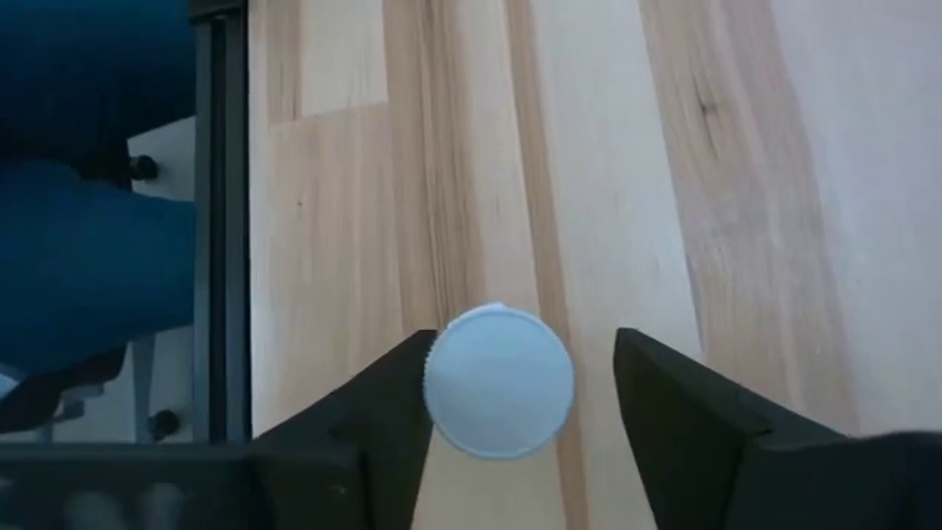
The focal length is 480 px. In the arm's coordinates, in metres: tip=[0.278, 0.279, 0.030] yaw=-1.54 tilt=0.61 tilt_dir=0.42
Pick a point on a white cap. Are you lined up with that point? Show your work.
White cap: pixel (498, 365)
Going straight down, the gripper lands at: (520, 348)
Error right in the image: about 0.001 m
Error up in the image: about -0.004 m
Image right, in the arm's axes = (cos(yaw), sin(yaw)) = (cos(-1.54), sin(-1.54)) = (0.031, -1.000)
Image up, in the arm's axes = (-sin(yaw), cos(yaw)) = (1.000, 0.031)
Move = error right * image right + error up * image up = 0.001 * (0.031, -1.000) + (-0.004) * (1.000, 0.031) = (-0.004, -0.001) m
New position = tip + move = (0.278, 0.279) + (-0.004, -0.001) = (0.274, 0.278) m
Length of the move = sqrt((-0.004)^2 + (-0.001)^2) = 0.004 m
Lined up (within 0.02 m)? 0.004 < 0.02, so yes
